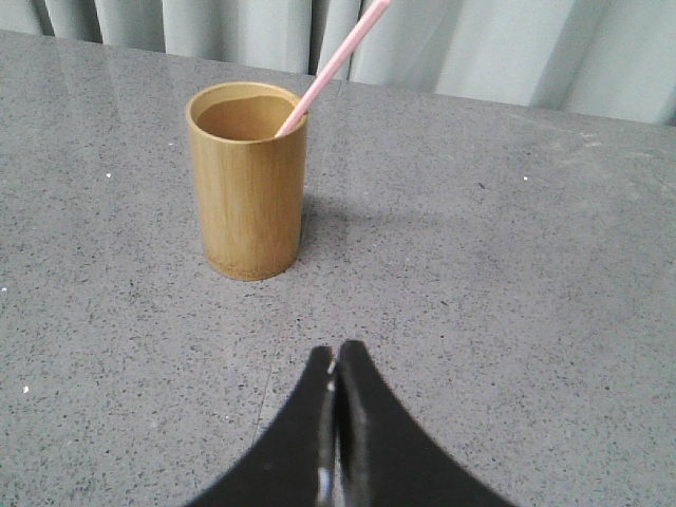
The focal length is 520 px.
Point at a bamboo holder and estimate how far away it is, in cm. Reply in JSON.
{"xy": [249, 171], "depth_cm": 33.6}
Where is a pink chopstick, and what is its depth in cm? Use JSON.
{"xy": [341, 58], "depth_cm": 31.0}
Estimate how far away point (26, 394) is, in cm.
32.4
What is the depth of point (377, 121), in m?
0.614
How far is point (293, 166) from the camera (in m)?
0.354
